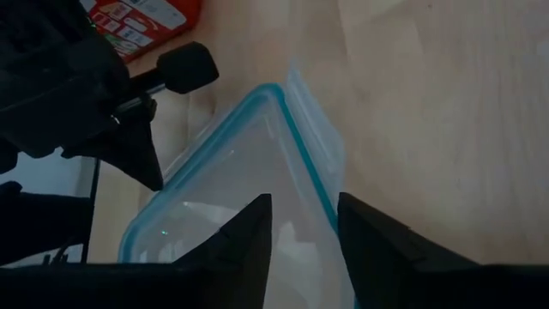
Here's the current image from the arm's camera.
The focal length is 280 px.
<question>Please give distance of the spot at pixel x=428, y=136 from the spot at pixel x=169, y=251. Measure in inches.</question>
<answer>Roughly 9.3 inches in a straight line.</answer>
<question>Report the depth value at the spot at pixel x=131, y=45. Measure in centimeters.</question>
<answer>Depth: 36.4 centimeters.</answer>
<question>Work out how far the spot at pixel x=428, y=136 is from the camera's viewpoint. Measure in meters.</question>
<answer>Around 0.145 meters.</answer>
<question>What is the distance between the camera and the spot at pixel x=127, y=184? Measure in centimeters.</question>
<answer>Roughly 34.2 centimeters.</answer>
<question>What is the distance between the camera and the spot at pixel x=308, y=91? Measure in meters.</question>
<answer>Close to 0.202 meters.</answer>
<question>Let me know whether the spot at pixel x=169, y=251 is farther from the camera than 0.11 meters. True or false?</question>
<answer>true</answer>
